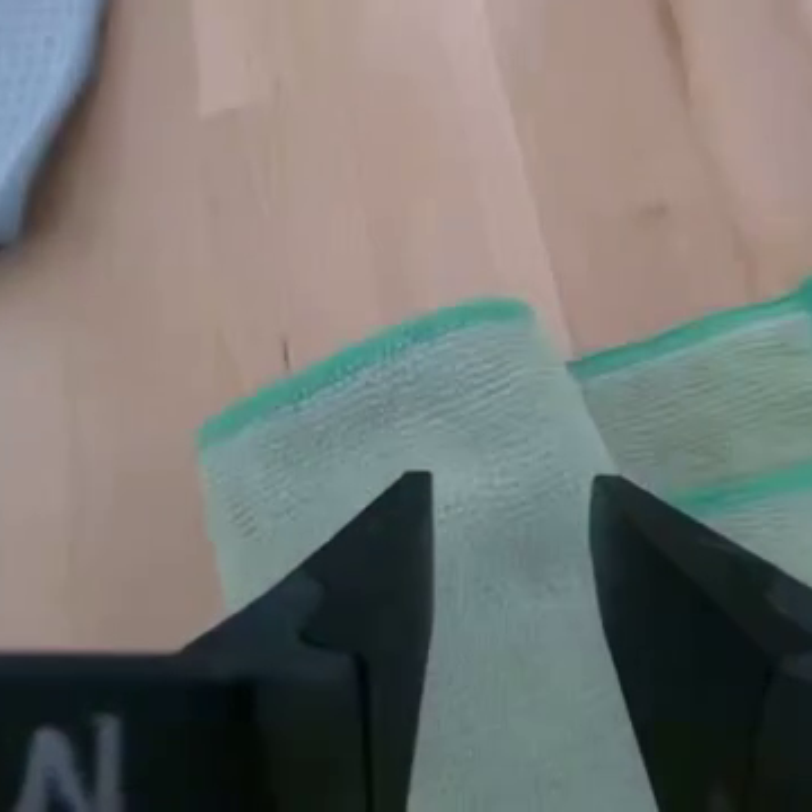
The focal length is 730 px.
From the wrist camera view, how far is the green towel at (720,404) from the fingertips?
8.6 cm
